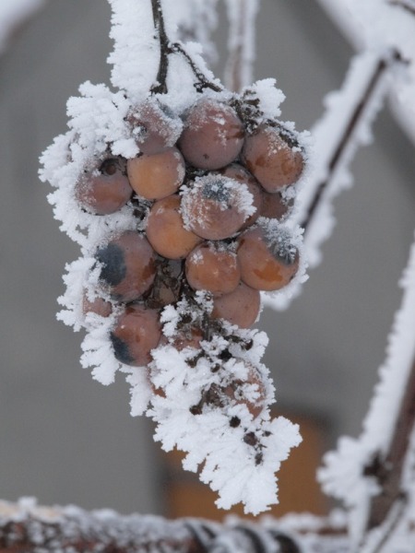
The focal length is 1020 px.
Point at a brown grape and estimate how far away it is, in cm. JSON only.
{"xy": [211, 135], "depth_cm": 21.8}
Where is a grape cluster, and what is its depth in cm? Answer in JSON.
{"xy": [193, 229], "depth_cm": 22.0}
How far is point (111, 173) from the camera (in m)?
0.225
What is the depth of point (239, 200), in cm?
22.0
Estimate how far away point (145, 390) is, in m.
0.224
